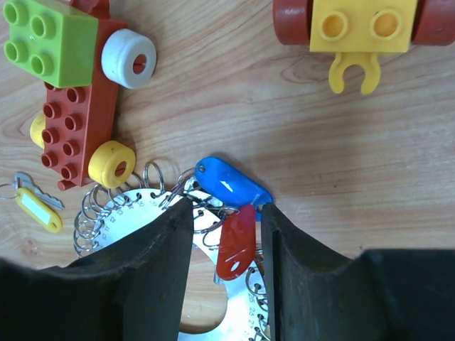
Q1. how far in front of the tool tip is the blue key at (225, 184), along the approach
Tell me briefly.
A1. 16 millimetres.

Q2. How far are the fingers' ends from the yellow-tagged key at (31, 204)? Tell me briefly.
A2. Around 190 millimetres, I'd say.

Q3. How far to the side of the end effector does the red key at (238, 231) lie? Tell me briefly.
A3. Approximately 6 millimetres to the right.

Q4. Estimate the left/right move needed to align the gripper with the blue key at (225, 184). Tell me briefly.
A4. Close to 1 millimetre to the left.

